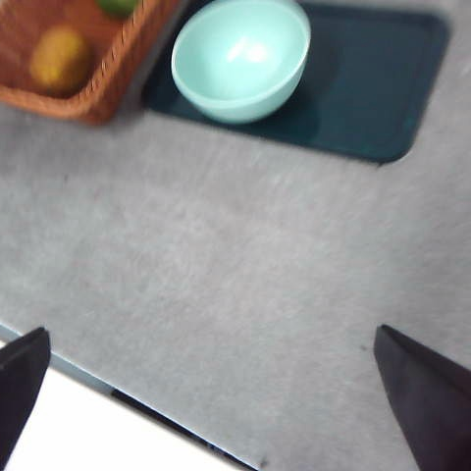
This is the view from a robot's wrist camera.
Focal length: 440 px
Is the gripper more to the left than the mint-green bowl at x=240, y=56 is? Yes
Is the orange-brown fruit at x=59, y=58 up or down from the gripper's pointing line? Up
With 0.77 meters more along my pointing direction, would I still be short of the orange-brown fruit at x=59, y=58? No
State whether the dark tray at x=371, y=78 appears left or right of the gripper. Right
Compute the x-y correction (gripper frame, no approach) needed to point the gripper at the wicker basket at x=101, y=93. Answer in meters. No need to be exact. 0.10 meters to the left; 0.05 meters up
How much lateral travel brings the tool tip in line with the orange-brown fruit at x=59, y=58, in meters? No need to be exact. 0.15 meters to the left
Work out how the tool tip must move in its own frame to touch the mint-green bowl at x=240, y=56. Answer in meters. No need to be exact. 0.03 meters to the right; 0.08 meters up; 0.36 meters forward
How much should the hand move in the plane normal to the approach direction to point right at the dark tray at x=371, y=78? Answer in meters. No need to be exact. 0.14 meters to the right; 0.06 meters up
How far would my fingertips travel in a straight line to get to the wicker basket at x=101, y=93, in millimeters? 338 millimeters
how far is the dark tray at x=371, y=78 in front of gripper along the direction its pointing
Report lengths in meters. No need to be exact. 0.31 meters
